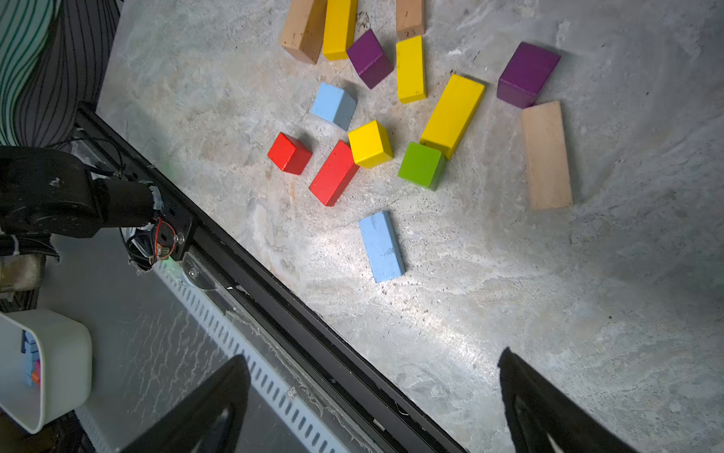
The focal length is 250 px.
If we want the brick at (x=531, y=65) and the blue block at (x=375, y=225) less likely to touch, which way should the blue block at (x=375, y=225) be nudged sideways in the picture, right or left?
=> left
To slide the blue block at (x=375, y=225) horizontally in the image until it touches the brick at (x=531, y=65), which way does the blue block at (x=375, y=225) move, right or left?
=> right
